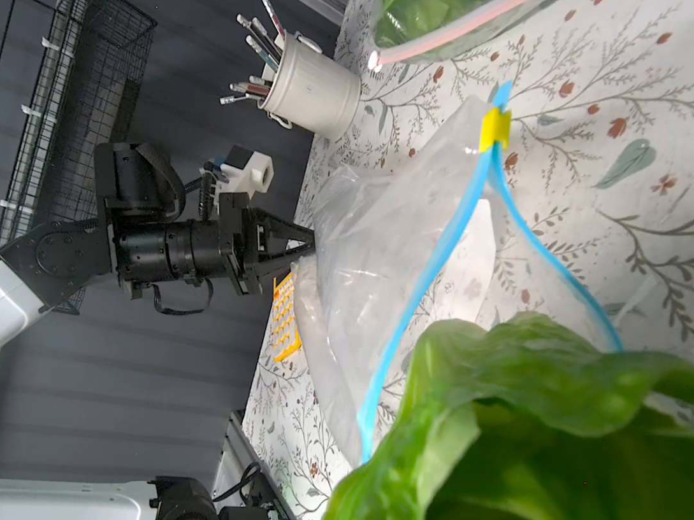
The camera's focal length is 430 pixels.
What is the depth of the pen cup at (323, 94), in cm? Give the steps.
Actual size ≈ 11.1 cm
Opposite edges: (275, 75), (356, 107)
Apparent size = √((356 - 275)² + (107 - 75)²) = 87 px
Depth = focal length × actual size / apparent size = 430 × 11.1 / 87 = 54.9 cm
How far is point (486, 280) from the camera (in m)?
0.309
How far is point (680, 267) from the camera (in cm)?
20.7
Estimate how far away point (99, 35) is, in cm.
60.8
